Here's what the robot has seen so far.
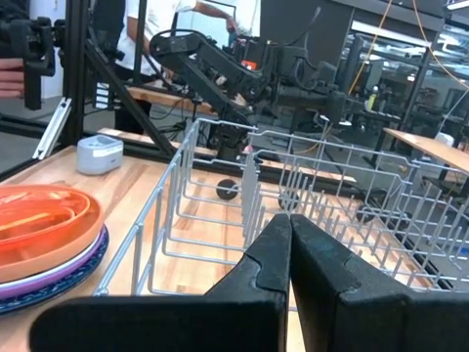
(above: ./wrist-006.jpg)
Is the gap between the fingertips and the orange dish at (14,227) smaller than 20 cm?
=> No.
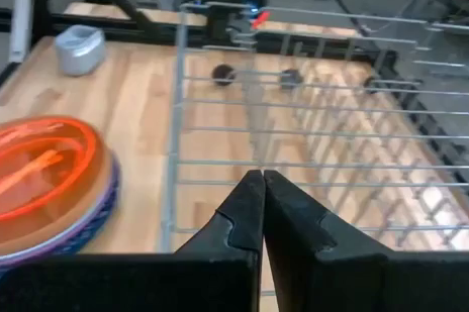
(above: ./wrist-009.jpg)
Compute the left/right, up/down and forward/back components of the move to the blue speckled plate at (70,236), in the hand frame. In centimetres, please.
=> 18 cm left, 16 cm down, 17 cm forward.
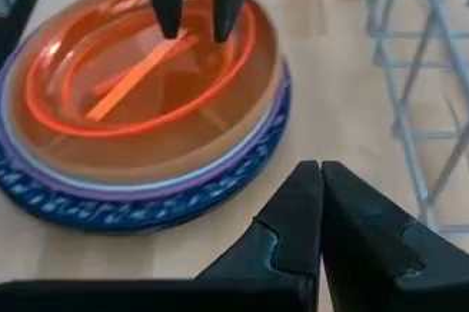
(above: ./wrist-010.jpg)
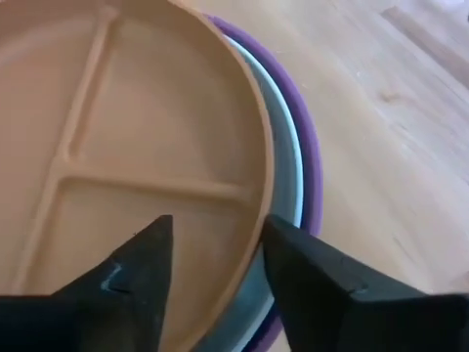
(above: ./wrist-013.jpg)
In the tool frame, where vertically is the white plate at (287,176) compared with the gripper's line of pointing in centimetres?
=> 1 cm up.
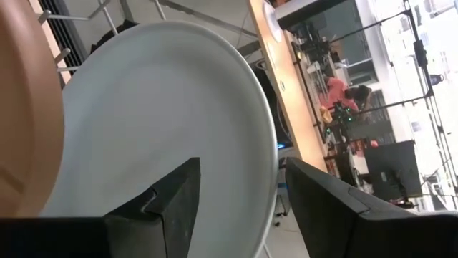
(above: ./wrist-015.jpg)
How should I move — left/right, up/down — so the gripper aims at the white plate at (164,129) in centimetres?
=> 5 cm left, 0 cm up.
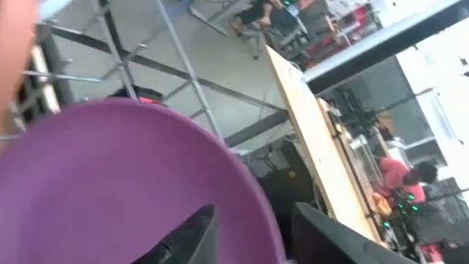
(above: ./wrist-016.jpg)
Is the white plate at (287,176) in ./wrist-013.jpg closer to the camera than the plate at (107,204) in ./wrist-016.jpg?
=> Yes.
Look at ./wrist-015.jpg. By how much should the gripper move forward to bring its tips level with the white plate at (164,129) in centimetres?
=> Approx. 5 cm.
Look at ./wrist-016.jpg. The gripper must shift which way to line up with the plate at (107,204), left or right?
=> Left.
